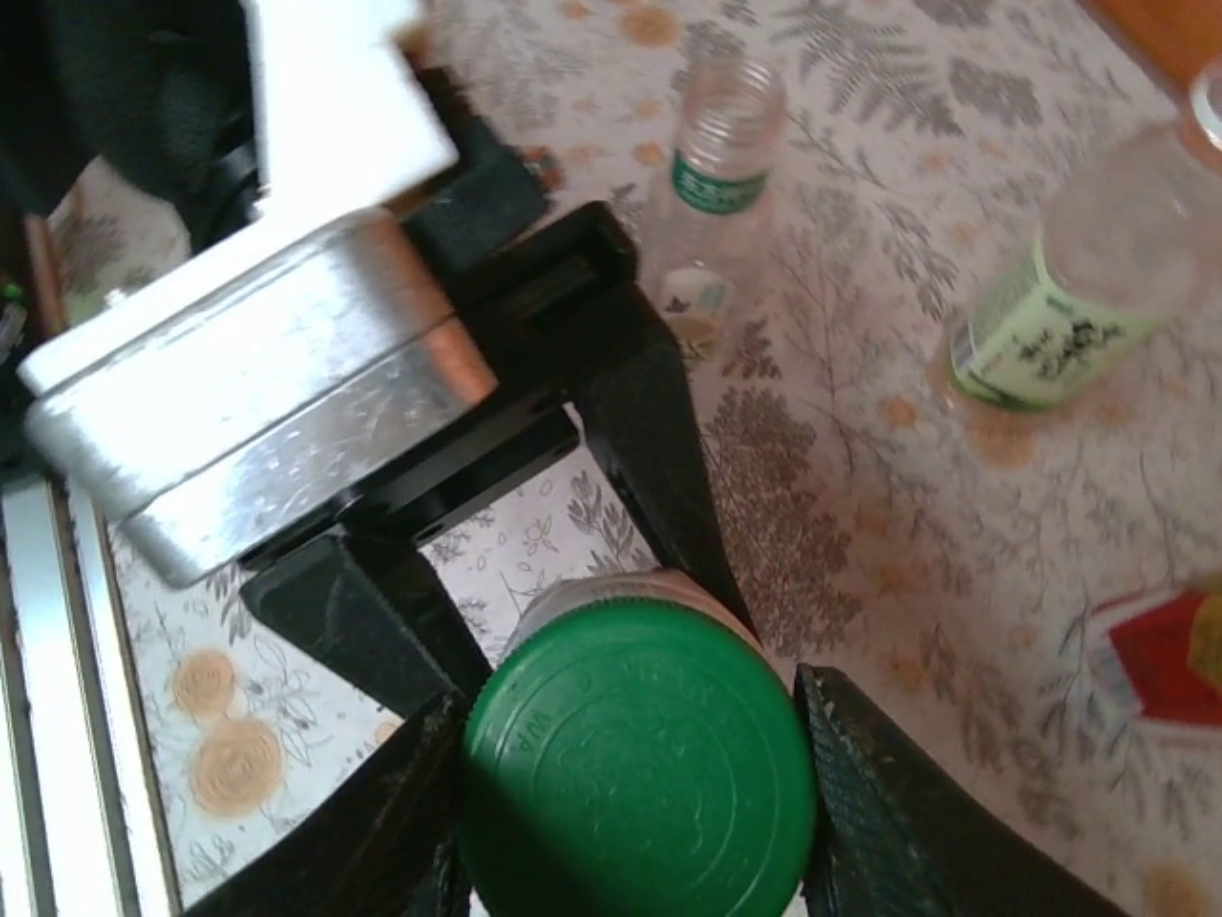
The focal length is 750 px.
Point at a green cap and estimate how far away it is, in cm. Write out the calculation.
Position in the image: (638, 774)
Endpoints: (464, 757), (810, 757)
Apparent size = 810 − 464 = 346 px
Physical size ≈ 3.7 cm
Depth = focal length × physical size / apparent size = 750 × 3.7 / 346 = 8.0 cm
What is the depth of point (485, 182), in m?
0.08
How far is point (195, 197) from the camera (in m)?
0.15
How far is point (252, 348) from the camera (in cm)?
7.2
